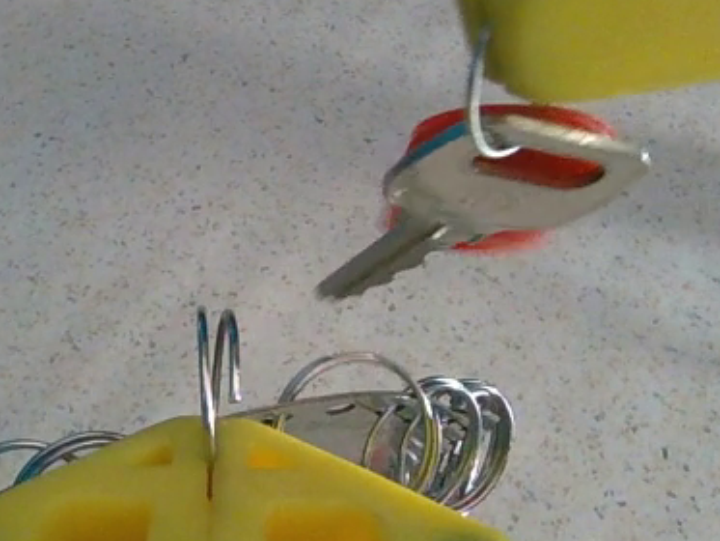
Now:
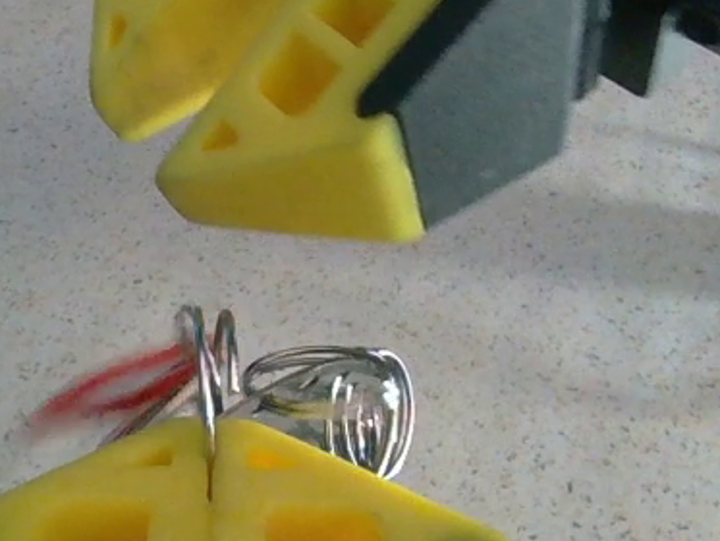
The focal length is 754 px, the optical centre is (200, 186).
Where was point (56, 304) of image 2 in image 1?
[109, 226]
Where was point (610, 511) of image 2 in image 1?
[711, 482]
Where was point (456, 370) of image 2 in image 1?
[540, 320]
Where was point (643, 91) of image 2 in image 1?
moved
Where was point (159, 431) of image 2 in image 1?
on the gripper
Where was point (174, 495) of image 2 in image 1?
on the gripper
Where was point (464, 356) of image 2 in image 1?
[549, 306]
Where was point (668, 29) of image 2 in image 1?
moved
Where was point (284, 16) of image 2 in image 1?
moved
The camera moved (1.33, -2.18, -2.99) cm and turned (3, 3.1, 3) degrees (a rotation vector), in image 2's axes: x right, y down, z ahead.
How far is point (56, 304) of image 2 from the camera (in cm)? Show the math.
Same point in image 1: (109, 226)
Lens distortion: small
Without the rotation = (109, 226) rotated by (-3, -3.1, -3) degrees = (70, 272)
Parallax in y = 272 - 304 = -32 px
Pixels from centre = 272 - 186 = 86 px
Depth = (focal length × move down - pixels from centre × move ahead) / parallax = (754 × (-2.18) - 86 × (-2.99)) / (-32) = (-1643.72 - (-257.14)) / (-32) = -1386.58 / (-32) = 43.3 cm
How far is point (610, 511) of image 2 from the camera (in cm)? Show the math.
Same point in image 1: (711, 482)
Lens distortion: too large to triangulate
Depth by eye ≈ 35.2 cm
